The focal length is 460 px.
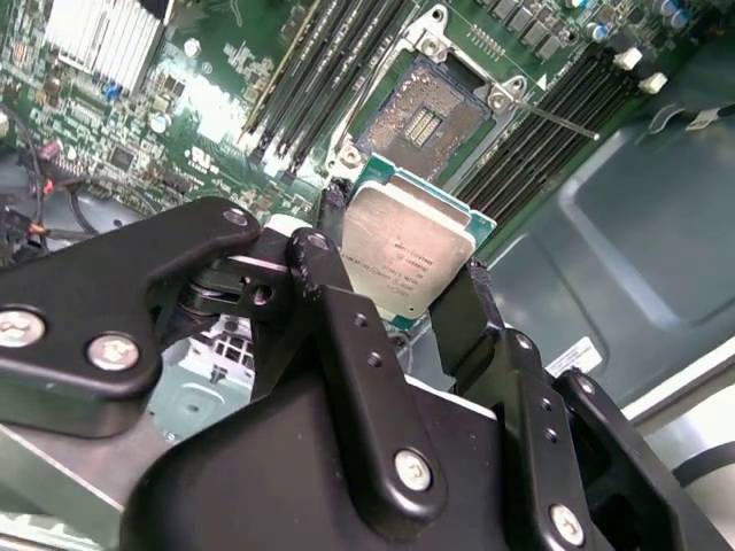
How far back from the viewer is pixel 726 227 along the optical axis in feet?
0.584

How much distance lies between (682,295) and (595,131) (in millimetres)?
115

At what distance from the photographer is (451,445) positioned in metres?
0.080

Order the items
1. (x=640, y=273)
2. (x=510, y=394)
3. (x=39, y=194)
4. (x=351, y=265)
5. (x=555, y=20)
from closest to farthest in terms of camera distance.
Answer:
(x=510, y=394)
(x=351, y=265)
(x=640, y=273)
(x=555, y=20)
(x=39, y=194)

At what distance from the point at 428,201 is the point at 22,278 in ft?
0.357

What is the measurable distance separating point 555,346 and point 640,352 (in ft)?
0.145

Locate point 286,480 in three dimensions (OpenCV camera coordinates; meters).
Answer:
(-0.011, 0.028, 0.060)

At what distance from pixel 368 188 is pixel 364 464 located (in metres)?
0.089

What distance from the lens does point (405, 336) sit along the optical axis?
1.096ft

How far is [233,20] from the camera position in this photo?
0.222 m

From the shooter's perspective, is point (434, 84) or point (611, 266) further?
point (434, 84)

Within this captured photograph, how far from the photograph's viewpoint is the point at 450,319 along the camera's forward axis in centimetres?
14.5

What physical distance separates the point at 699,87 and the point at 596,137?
0.162ft

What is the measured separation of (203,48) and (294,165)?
0.244 feet

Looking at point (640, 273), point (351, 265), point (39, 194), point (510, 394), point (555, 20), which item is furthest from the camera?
point (39, 194)

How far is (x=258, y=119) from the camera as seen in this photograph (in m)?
0.247

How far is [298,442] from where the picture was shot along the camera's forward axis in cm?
6.6

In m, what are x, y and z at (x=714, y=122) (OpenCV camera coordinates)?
(0.160, -0.069, 0.207)

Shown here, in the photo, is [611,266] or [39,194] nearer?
[611,266]

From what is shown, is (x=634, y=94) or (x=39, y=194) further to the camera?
(x=39, y=194)

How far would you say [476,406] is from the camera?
0.314 feet

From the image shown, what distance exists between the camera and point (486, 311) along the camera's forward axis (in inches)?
5.21

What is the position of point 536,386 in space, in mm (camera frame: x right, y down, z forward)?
(38, 25, 100)
